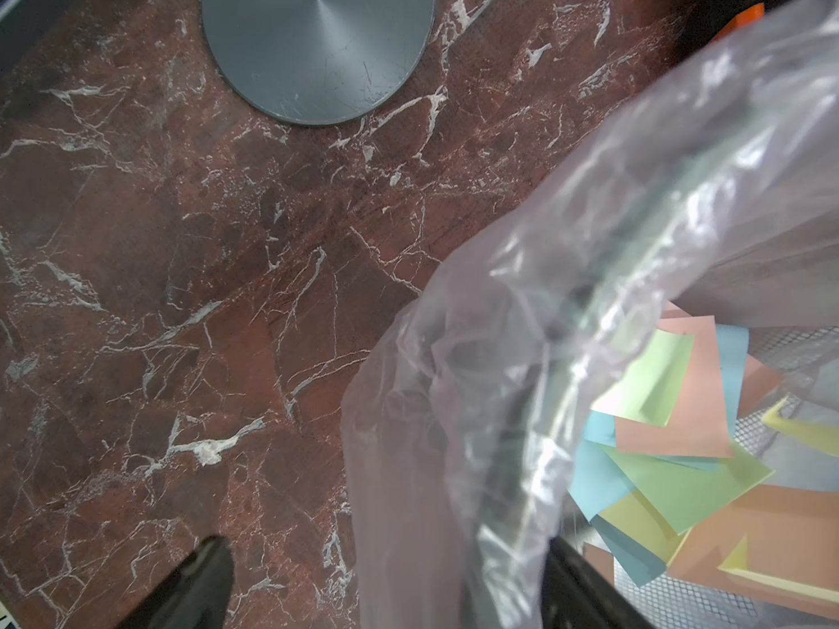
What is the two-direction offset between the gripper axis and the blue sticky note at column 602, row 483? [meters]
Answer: 0.136 right / 0.094 down
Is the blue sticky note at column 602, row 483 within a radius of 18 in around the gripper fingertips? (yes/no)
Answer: yes
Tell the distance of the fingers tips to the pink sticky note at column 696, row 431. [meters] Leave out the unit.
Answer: 0.200
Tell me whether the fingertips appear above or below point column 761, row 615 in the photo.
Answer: above
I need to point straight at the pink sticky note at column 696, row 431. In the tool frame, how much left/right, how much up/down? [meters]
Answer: 0.169 right / 0.047 down
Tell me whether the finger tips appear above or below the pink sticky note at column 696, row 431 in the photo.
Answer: below
